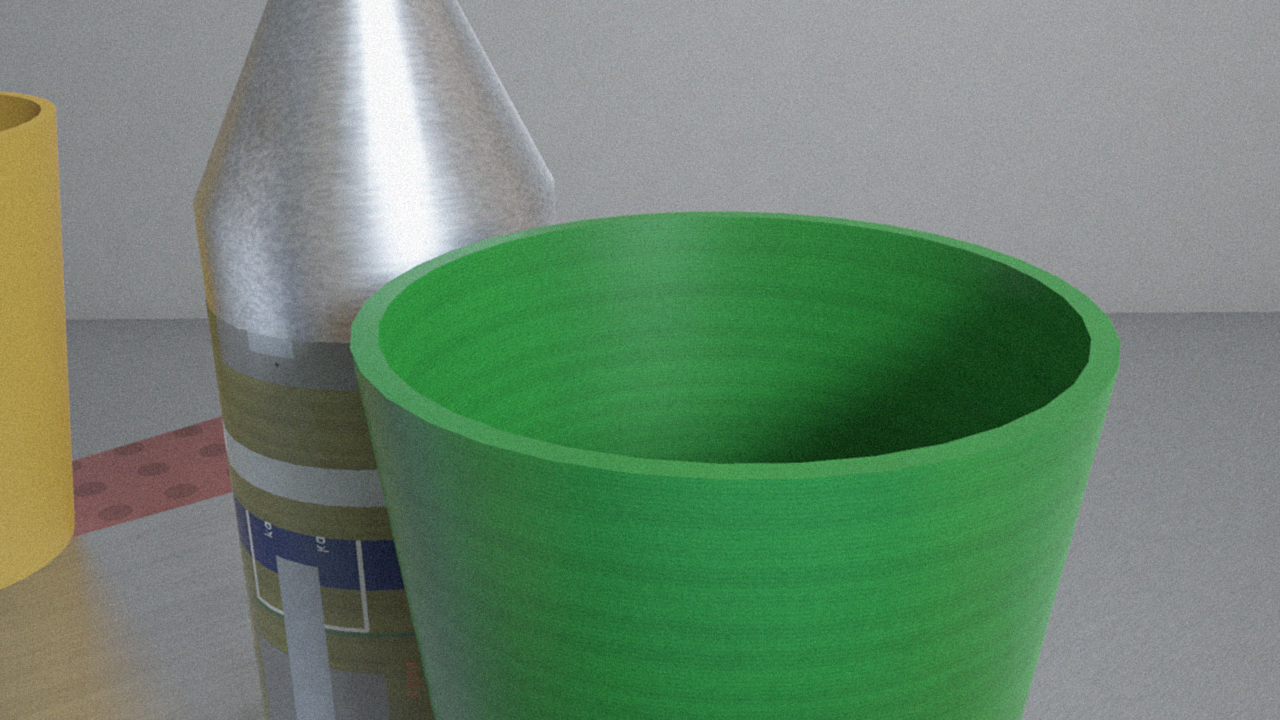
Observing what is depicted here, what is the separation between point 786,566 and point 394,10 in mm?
110

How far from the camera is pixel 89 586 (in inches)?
12.03

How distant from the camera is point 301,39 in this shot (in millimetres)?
186

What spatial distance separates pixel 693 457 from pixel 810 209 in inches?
90.53

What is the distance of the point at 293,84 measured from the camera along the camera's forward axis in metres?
0.18

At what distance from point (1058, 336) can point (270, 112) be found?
4.43 inches

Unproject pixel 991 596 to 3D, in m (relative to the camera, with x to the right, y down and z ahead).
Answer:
(0.034, 0.023, 0.126)

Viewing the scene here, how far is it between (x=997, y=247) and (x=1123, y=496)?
771 millimetres

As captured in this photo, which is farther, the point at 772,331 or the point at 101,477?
the point at 101,477

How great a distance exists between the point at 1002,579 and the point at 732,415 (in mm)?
74

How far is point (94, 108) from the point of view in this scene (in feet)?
7.84

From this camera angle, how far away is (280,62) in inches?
7.35

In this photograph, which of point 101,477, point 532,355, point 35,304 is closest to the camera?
point 532,355

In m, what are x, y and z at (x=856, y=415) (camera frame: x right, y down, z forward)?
(0.031, 0.008, 0.189)

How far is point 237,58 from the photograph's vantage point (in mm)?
2354

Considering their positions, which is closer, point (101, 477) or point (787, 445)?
point (787, 445)

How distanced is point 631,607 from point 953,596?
0.101 ft

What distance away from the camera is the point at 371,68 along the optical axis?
185 millimetres

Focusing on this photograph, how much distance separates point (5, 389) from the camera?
0.29 meters

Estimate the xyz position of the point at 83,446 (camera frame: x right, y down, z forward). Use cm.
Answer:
(-86.0, 13.4, 200.6)

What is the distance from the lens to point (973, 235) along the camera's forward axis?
247.3 centimetres

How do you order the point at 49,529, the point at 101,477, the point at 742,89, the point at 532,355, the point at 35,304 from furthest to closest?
the point at 742,89 > the point at 101,477 > the point at 49,529 > the point at 35,304 > the point at 532,355

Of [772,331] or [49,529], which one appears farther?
[49,529]
